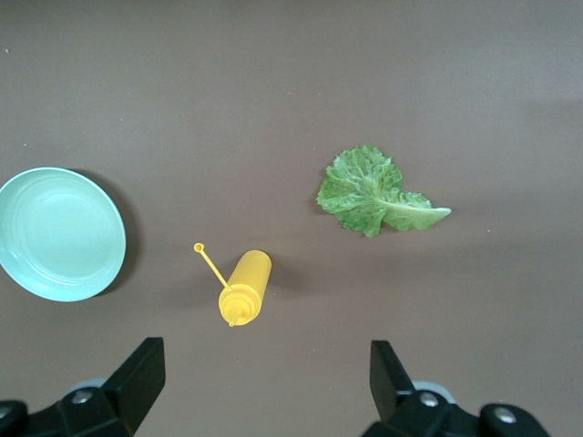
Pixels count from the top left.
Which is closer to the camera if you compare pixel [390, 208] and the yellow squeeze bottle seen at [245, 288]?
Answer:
The yellow squeeze bottle seen at [245, 288]
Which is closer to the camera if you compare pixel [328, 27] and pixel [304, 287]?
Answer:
Pixel [328, 27]
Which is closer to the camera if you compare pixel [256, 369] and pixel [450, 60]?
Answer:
Pixel [450, 60]
